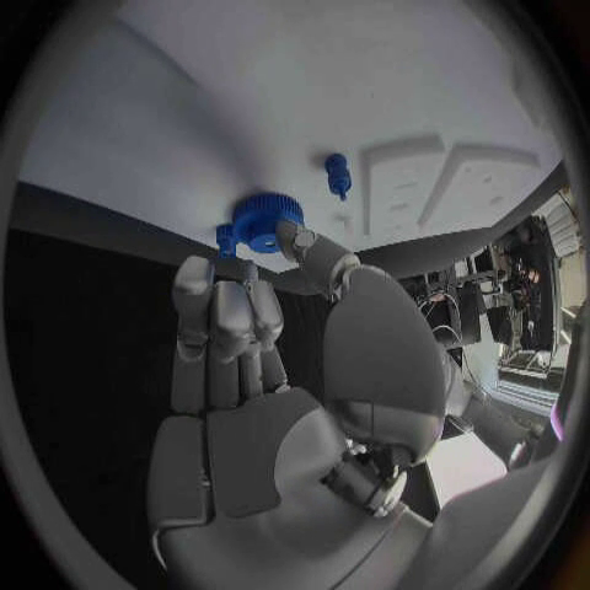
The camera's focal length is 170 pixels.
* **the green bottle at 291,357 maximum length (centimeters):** Not found
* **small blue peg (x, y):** 337,175
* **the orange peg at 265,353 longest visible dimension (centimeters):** No orange peg in view
